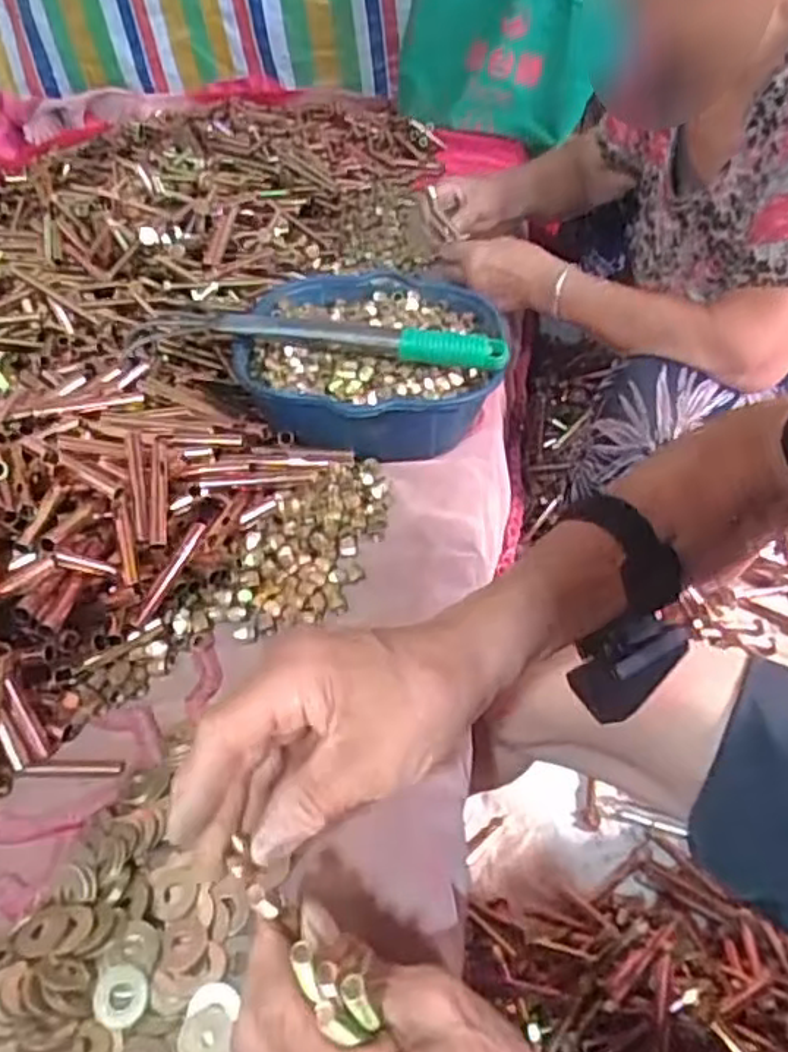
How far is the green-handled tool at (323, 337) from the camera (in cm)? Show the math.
Edge pixels: (148, 322), (508, 356)
Real size across the view ≈ 30.9 cm
Apparent size = √((508 − 148)² + (356 − 322)²) = 362 px
Focal length ≈ 830 px
Depth = focal length × real size / apparent size = 830 × 30.9 / 362 = 70.8 cm
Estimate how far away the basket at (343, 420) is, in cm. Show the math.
Edge pixels: (232, 367), (504, 369)
Real size across the view ≈ 24.4 cm
Apparent size = √((504 − 232)² + (369 − 367)²) = 272 px
Depth = focal length × real size / apparent size = 830 × 24.4 / 272 = 74.5 cm
